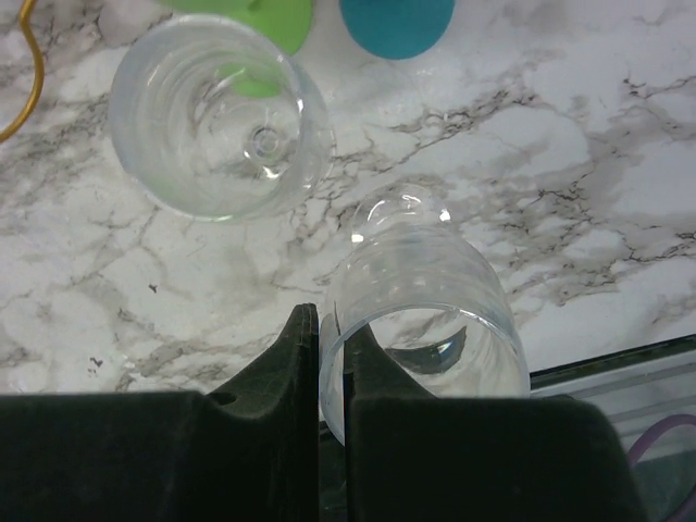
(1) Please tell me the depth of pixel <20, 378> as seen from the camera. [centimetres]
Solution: 33.4 cm.
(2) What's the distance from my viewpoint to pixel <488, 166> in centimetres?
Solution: 30.3 cm.
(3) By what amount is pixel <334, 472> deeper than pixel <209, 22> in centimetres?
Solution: 23.2 cm.
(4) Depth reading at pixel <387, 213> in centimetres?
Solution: 30.9 cm.
